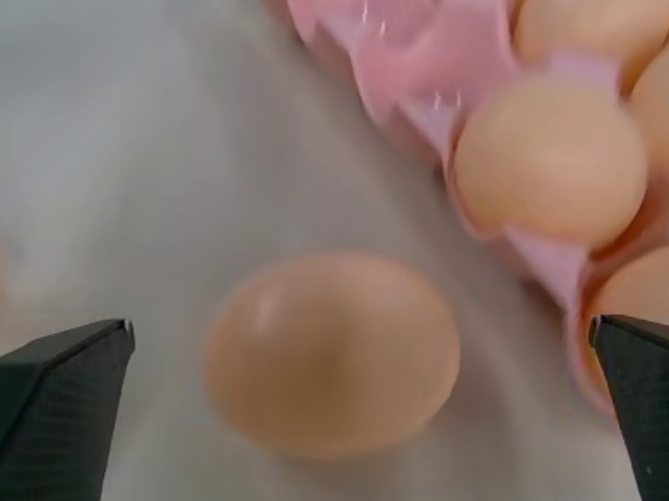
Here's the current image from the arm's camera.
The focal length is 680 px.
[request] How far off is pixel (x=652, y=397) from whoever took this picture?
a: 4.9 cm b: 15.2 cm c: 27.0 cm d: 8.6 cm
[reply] d
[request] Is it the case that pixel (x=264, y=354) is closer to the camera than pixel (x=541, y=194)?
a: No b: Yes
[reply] b
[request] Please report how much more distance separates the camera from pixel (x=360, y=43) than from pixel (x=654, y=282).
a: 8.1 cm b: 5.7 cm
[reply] a
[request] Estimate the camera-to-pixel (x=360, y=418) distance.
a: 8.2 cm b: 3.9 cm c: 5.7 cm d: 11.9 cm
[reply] d
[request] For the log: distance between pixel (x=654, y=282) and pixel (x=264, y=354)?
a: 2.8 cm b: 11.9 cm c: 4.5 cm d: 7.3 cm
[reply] d
